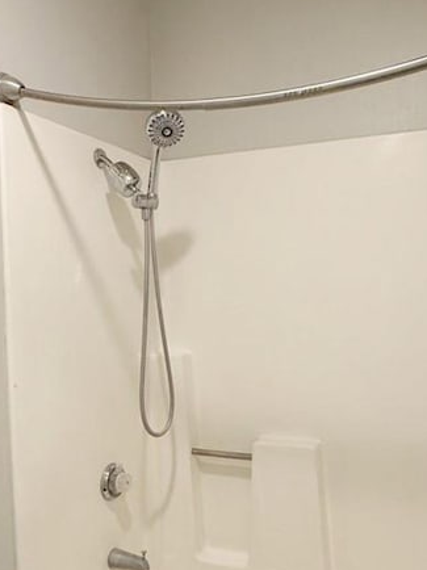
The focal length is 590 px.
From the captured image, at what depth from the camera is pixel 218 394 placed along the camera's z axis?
2.08m

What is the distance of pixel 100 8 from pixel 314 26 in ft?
2.27

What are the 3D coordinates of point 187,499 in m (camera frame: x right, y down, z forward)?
(-0.09, 0.77, 2.07)

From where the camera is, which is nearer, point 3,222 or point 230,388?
point 3,222

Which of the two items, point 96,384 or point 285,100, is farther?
point 96,384

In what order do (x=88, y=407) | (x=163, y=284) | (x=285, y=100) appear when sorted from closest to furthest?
(x=285, y=100)
(x=88, y=407)
(x=163, y=284)

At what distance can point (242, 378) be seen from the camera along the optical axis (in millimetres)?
2037

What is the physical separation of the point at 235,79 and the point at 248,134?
20 cm

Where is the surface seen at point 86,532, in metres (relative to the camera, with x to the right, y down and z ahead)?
(-0.37, 0.72, 1.70)

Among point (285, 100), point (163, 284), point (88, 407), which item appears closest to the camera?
point (285, 100)

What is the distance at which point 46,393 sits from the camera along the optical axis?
5.34 feet

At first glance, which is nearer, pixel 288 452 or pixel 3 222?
pixel 3 222

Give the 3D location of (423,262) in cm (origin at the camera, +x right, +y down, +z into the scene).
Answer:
(65, -7, 180)

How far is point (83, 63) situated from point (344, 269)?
40.5 inches

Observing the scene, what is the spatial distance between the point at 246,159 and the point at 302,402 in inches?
33.2

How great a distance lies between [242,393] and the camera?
2.03 metres

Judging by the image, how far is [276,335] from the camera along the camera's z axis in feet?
6.53

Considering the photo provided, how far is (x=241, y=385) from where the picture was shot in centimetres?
204

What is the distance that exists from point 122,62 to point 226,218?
632mm

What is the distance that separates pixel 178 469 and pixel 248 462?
0.26 m

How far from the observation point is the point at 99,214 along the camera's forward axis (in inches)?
74.1

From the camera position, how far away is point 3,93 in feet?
5.15

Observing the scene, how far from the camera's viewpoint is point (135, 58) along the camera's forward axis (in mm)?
2196
